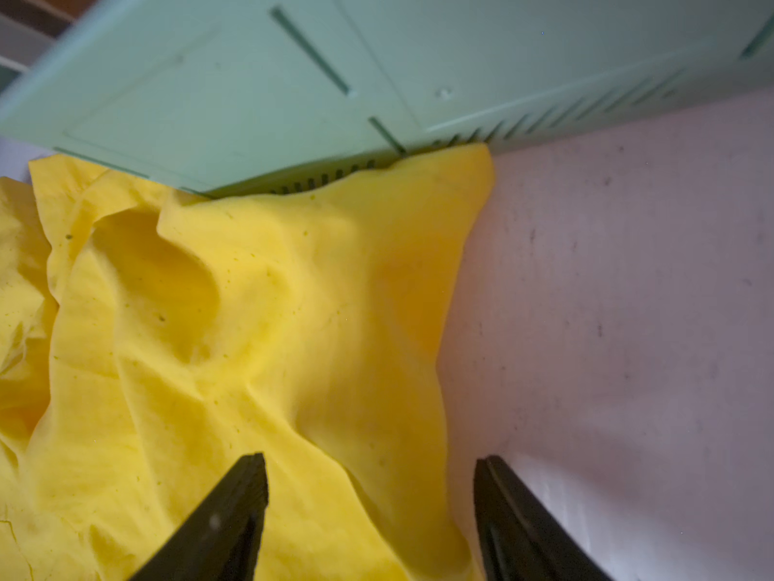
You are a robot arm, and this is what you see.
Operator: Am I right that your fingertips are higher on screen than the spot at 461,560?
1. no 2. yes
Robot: 2
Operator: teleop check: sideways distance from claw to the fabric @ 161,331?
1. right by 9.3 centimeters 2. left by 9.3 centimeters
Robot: 2
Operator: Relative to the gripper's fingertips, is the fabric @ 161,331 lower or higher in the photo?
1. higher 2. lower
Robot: 1
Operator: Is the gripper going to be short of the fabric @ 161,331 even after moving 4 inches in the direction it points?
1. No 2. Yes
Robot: 1
